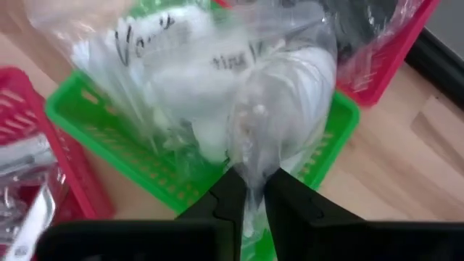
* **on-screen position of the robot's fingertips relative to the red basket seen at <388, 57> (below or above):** below
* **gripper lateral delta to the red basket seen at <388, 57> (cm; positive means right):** 9.5
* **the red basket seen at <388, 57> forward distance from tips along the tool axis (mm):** 69
